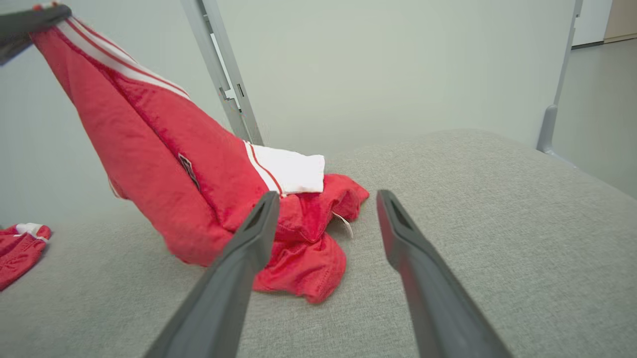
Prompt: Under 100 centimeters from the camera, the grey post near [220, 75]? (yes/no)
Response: yes

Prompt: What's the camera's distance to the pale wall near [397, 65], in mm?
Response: 685 millimeters

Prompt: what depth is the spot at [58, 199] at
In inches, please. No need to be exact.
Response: 32 inches

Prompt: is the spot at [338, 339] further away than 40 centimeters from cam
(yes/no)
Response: no

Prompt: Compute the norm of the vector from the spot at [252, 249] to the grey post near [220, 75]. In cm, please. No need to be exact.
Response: 71 centimeters

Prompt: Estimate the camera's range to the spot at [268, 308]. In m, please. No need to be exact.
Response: 0.22 meters

